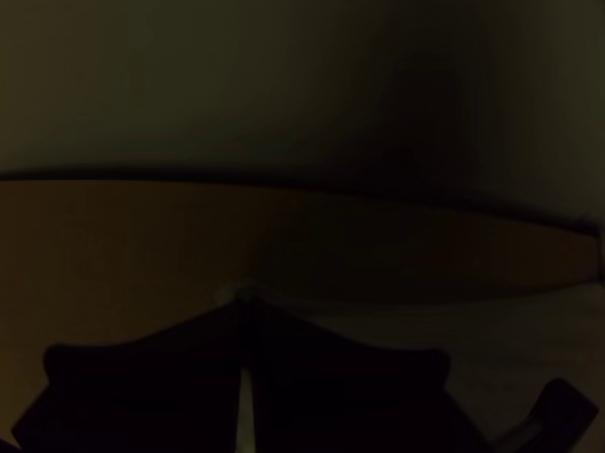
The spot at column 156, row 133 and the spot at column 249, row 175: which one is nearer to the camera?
The spot at column 156, row 133.
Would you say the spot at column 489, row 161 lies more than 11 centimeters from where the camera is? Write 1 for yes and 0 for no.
1
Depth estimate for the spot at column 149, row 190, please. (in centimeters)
15.2 centimeters.
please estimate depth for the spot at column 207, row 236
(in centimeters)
14.6 centimeters.
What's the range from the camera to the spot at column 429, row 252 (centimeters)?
14.6 centimeters.
